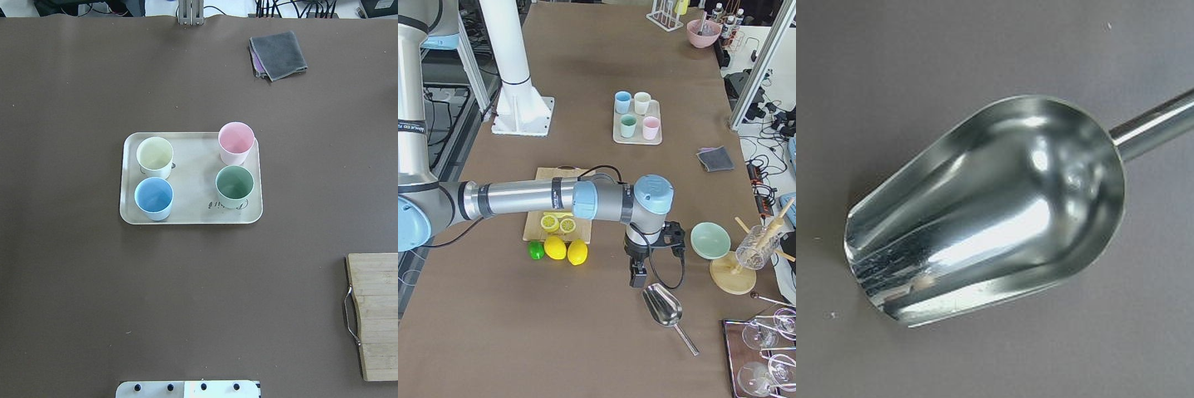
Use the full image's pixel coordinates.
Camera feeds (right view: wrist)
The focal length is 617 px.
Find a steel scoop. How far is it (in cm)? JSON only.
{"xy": [990, 216], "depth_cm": 31.6}
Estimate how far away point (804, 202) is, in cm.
33.3
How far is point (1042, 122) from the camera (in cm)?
30.6
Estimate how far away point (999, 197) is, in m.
0.314
